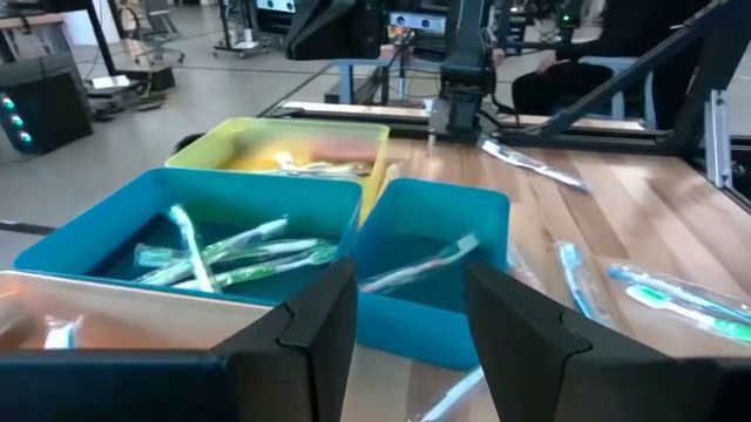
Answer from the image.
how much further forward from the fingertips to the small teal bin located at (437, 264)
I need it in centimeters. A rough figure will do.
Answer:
roughly 23 cm
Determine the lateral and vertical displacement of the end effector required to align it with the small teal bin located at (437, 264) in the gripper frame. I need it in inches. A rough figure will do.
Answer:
right: 2 in / down: 5 in
